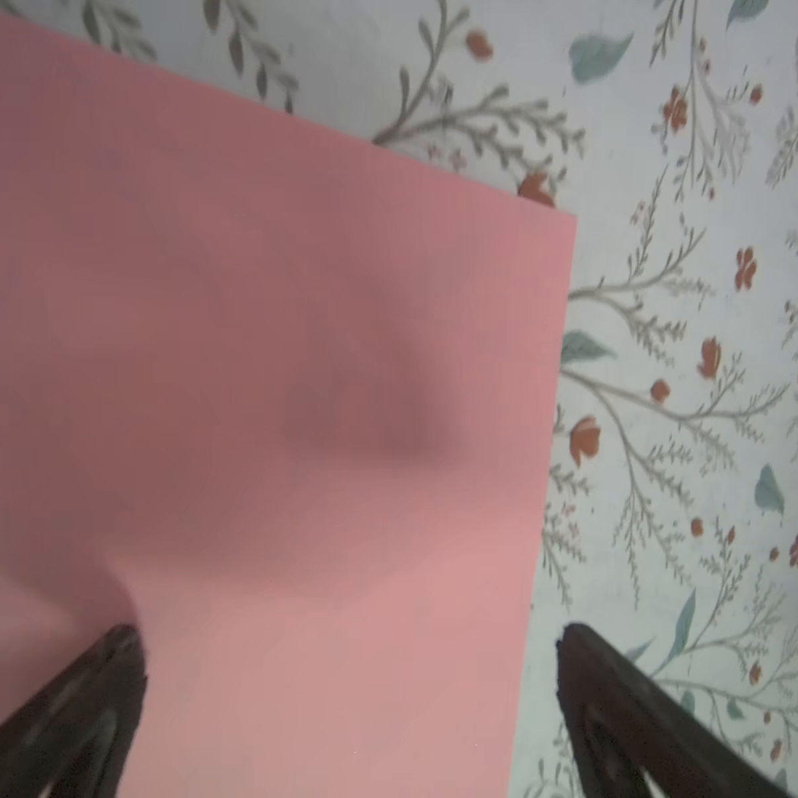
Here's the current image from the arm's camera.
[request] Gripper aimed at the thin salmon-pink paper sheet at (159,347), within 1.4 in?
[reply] nope
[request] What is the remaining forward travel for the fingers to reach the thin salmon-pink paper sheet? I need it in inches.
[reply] About 1 in.
